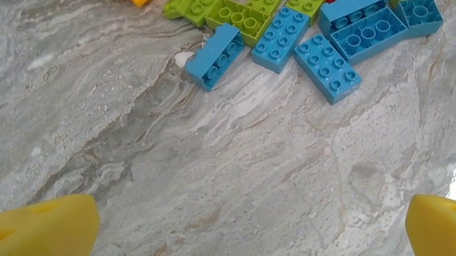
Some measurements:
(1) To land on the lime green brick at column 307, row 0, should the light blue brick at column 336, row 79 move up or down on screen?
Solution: up
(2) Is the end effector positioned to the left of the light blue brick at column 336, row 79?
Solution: yes
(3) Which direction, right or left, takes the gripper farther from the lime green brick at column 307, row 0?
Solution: left
